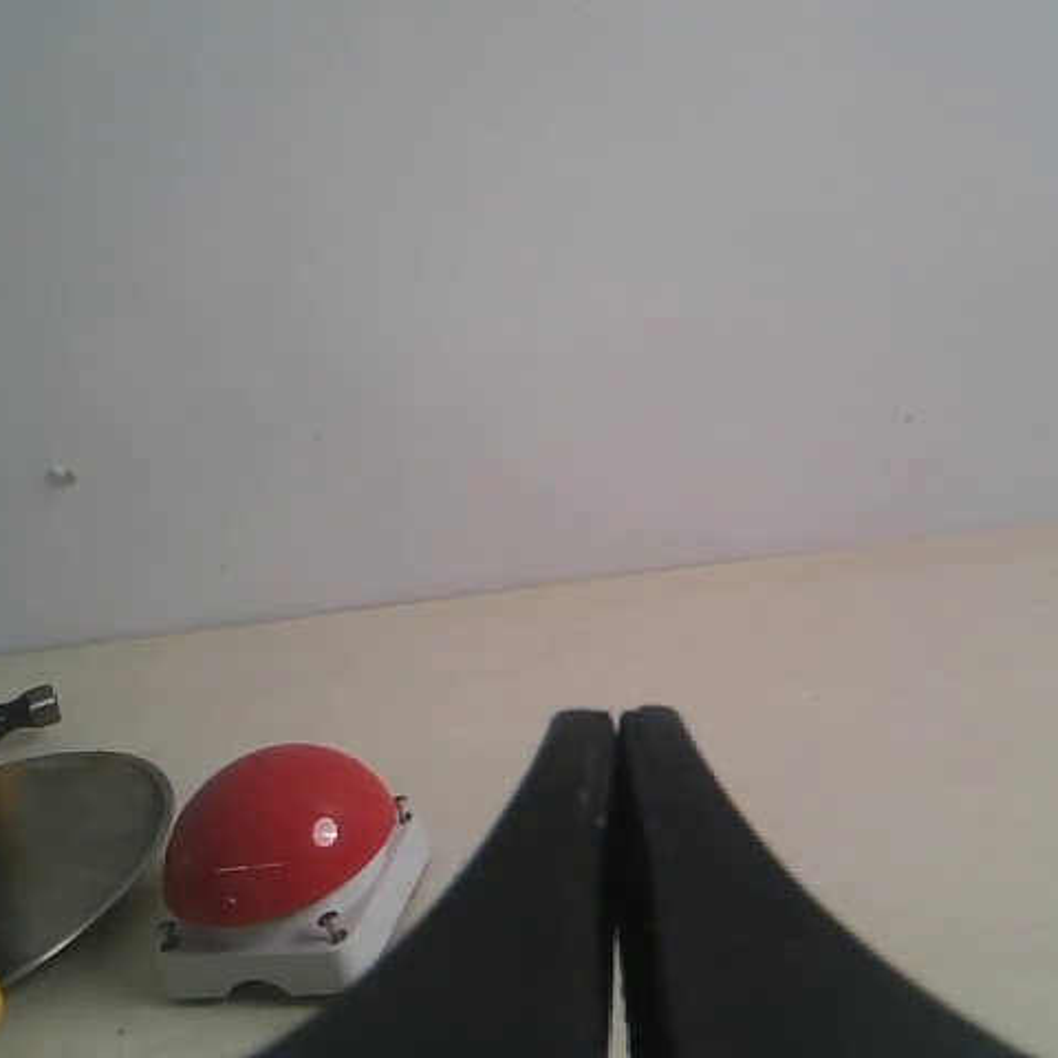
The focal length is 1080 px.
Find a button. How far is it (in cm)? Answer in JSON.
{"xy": [274, 834], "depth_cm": 40.9}
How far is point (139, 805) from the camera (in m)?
0.535
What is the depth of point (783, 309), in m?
0.635
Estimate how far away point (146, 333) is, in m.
0.673
